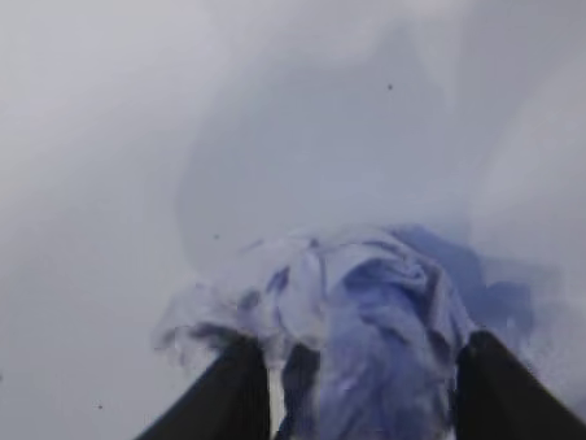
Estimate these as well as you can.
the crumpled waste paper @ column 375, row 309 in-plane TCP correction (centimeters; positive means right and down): (0.2, -1.8)
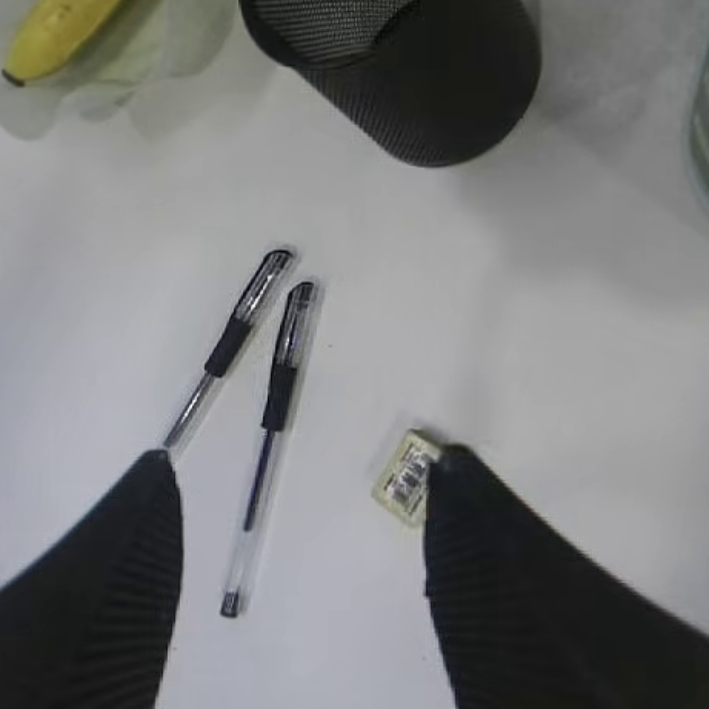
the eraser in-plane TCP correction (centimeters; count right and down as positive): (4.6, 11.2)
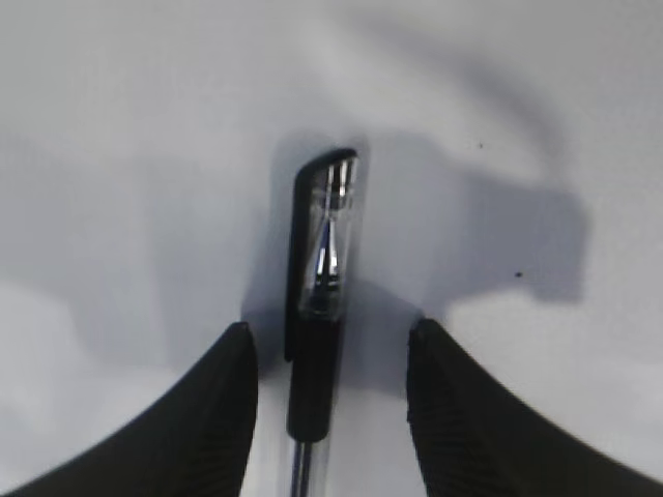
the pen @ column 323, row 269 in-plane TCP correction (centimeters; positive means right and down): (-0.1, -1.9)
